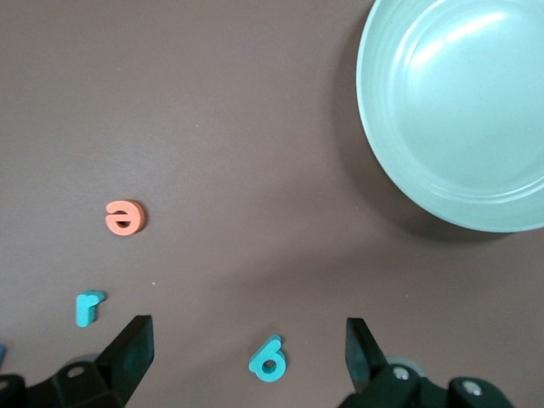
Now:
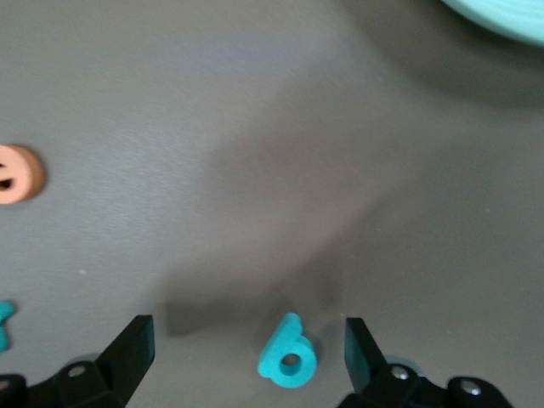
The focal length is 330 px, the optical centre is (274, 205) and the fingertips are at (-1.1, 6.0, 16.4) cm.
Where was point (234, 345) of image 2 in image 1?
[235, 348]
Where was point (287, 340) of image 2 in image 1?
[269, 351]
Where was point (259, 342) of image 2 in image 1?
[252, 349]
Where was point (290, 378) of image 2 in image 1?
[267, 375]
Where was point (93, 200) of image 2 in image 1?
[172, 239]
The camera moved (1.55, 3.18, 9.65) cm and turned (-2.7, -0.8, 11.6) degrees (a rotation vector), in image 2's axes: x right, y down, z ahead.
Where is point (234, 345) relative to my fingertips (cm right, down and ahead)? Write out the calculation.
Same point in image 1: (235, 348)
Lens distortion: small
Corrected for the turn = (235, 348) rotated by (2.7, 0.8, -11.6) degrees = (268, 334)
Parallax in x = 268 - 234 = 34 px
Pixels from centre = 268 - 274 = -6 px
Depth = (focal length * move right - pixels from centre * move ahead) / parallax = (330 * 1.55 - (-6) * 9.65) / 34 = (511.5 - (-57.9)) / 34 = 569.4 / 34 = 16.7 cm
Right of the camera = (x - centre x) * depth / focal length = (234 - 274) * 16.7 / 330 = -2.0 cm
Down from the camera = (y - centre y) * depth / focal length = (345 - 205) * 16.7 / 330 = 7.1 cm
From the fingertips = (right, down, depth) - fingertips = (-2.0, 7.1, 16.7) - (-1.1, 6.0, 16.4) = (-0.9, 1.1, 0.3) cm
Between the fingers? maybe
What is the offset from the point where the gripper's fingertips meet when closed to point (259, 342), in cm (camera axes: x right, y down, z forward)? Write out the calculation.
Same point in image 1: (252, 349)
Lens distortion: small
Corrected for the turn = (252, 349) rotated by (2.7, 0.8, -11.6) degrees = (284, 332)
Parallax in x = 284 - 259 = 25 px
Pixels from centre = 284 - 274 = 10 px
Depth = (focal length * move right - pixels from centre * move ahead) / parallax = (330 * 1.55 - 10 * 9.65) / 25 = (511.5 - 96.5) / 25 = 415 / 25 = 16.6 cm
Right of the camera = (x - centre x) * depth / focal length = (259 - 274) * 16.6 / 330 = -0.8 cm
Down from the camera = (y - centre y) * depth / focal length = (342 - 205) * 16.6 / 330 = 6.9 cm
From the fingertips = (right, down, depth) - fingertips = (-0.8, 6.9, 16.6) - (-1.1, 6.0, 16.4) = (0.3, 0.9, 0.2) cm
Between the fingers? yes
